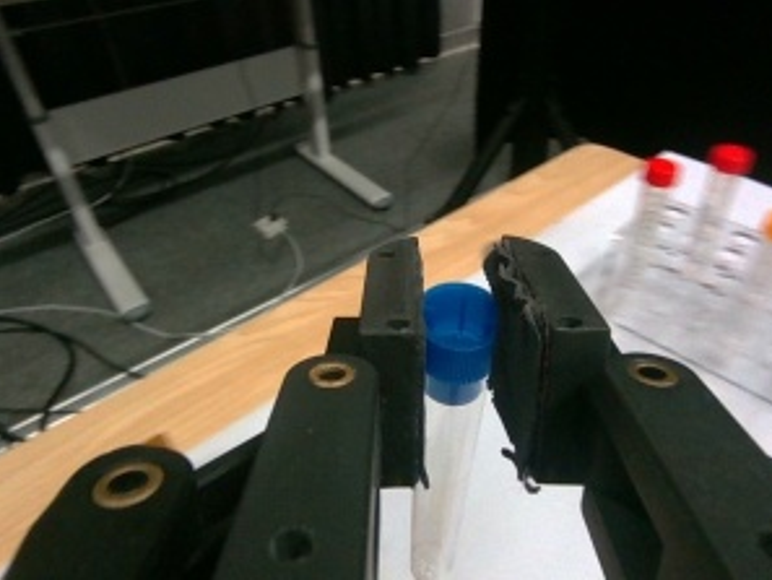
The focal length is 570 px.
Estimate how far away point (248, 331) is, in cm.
45.1
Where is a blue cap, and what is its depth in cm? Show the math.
Pixel: (461, 310)
Edge pixels: (460, 284), (460, 404)
Span in pixels = 404 − 284 = 120 px
True span ≈ 2.1 cm
Distance = focal length × true span / span in pixels = 570 × 2.1 / 120 = 10.0 cm
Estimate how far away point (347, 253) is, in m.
1.52
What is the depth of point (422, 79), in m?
2.54
